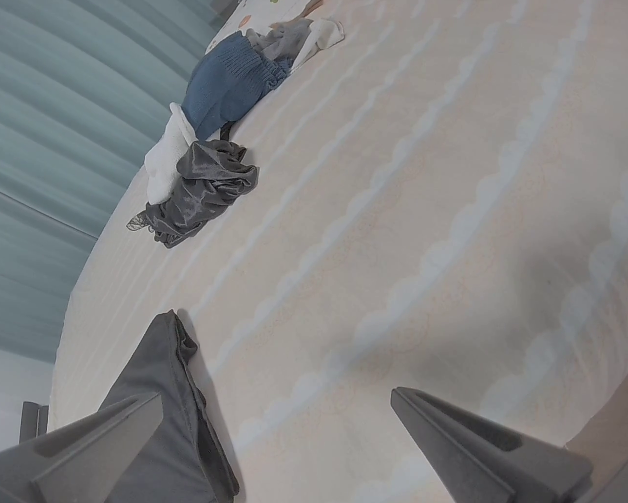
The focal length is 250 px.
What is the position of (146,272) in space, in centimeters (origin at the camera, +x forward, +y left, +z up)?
(39.6, 30.2, -3.5)

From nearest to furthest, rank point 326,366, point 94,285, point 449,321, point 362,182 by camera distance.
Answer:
point 449,321 < point 326,366 < point 362,182 < point 94,285

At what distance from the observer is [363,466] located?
0.372 ft

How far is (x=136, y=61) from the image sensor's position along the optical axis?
38.84 inches

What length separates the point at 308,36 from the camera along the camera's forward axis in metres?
0.360

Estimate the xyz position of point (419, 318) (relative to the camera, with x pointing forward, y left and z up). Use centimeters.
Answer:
(13.8, -6.1, -3.7)

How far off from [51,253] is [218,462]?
2027 mm

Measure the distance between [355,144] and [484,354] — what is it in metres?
0.194

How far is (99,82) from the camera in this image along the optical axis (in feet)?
3.039

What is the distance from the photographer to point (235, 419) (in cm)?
16.9

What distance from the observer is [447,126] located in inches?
7.03

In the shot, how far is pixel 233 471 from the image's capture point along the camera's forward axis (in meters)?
0.146

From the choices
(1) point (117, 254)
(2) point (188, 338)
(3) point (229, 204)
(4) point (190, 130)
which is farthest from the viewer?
(1) point (117, 254)

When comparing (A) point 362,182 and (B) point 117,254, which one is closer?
(A) point 362,182

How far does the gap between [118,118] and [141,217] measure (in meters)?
1.296

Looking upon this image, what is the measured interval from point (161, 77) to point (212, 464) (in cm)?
169.6

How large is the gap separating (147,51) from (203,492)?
1755 millimetres

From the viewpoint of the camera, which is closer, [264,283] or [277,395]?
[277,395]

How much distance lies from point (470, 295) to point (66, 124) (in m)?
1.814

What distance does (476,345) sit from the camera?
4.55 inches

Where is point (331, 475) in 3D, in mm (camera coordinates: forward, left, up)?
(118, -16, -130)

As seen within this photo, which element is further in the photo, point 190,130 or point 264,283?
point 190,130

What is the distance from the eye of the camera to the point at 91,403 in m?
0.346
